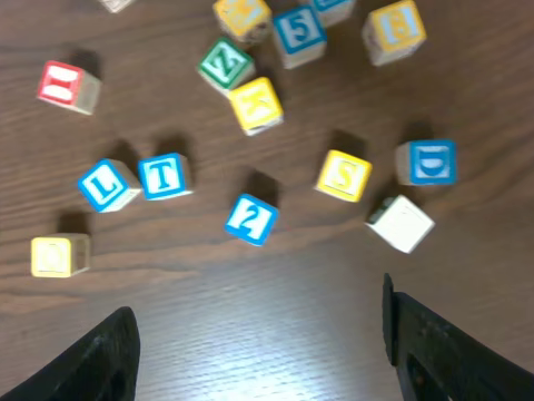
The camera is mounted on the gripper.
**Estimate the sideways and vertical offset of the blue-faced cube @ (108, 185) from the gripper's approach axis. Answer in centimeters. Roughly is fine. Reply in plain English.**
Shift 11 centimetres to the left and 3 centimetres down.

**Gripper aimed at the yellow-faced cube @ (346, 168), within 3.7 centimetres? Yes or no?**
no

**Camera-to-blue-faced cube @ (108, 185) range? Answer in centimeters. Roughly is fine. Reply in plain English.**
27 centimetres.

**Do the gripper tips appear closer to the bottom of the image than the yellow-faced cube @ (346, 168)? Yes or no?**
Yes.

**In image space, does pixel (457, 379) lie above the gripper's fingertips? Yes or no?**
No.

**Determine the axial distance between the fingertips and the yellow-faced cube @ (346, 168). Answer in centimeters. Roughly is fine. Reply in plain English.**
I'd say 17 centimetres.

